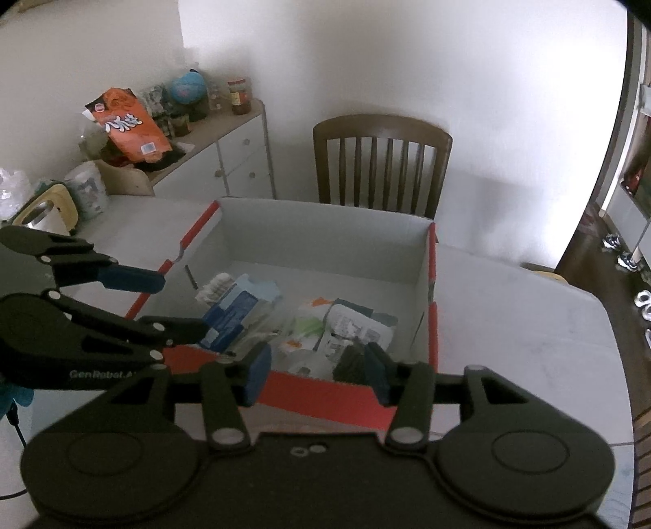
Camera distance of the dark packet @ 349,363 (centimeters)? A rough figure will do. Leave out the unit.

28

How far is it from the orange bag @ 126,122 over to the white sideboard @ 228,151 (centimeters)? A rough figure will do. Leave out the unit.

40

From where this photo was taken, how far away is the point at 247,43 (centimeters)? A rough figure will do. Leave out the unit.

84

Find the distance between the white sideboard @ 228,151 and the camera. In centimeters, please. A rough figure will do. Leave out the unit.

90

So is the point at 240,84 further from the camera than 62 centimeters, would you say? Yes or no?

yes

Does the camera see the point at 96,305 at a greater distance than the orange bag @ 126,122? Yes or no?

no

